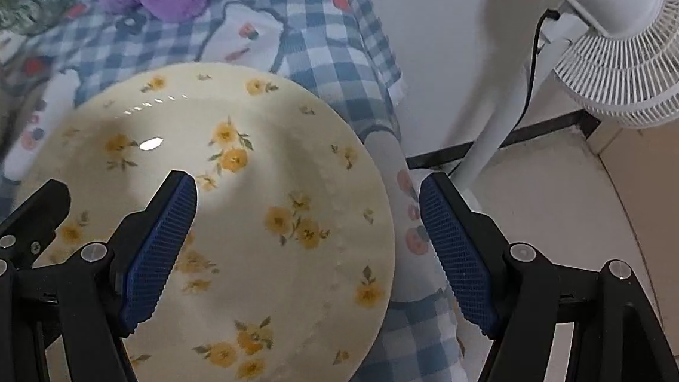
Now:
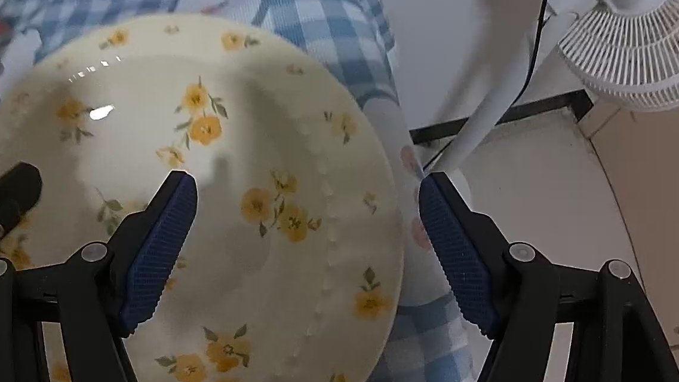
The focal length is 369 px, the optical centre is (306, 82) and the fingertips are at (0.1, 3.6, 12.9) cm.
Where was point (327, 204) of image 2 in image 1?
[335, 217]
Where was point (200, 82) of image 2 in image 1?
[230, 121]
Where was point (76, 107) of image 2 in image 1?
[122, 141]
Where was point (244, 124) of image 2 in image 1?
[266, 155]
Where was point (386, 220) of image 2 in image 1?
[381, 229]
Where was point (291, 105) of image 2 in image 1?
[304, 139]
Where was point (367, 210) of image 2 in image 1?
[366, 222]
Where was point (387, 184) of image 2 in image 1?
[382, 201]
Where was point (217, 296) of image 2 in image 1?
[245, 294]
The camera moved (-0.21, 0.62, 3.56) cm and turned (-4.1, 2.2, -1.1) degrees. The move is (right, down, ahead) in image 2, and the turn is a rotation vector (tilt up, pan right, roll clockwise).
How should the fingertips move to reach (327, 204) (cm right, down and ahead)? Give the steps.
In image 1: (335, 217)
Lens distortion: too large to triangulate
Depth ≈ 12.4 cm
Right of the camera ≈ 0.7 cm
Down from the camera ≈ 4.3 cm
From the fingertips = (right, down, depth) − fingertips = (0.7, 4.3, 12.4) − (0.1, 3.6, 12.9) = (0.6, 0.7, -0.5) cm
Would the fingertips close on that exact spot? yes
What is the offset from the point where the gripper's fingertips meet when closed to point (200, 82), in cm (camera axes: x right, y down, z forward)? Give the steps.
In image 1: (230, 121)
Lens distortion: too large to triangulate
Depth ≈ 16.5 cm
Right of the camera ≈ -4.9 cm
Down from the camera ≈ 0.0 cm
From the fingertips = (right, down, depth) − fingertips = (-4.9, 0.0, 16.5) − (0.1, 3.6, 12.9) = (-5.0, -3.6, 3.6) cm
Would the fingertips close on that exact spot? no
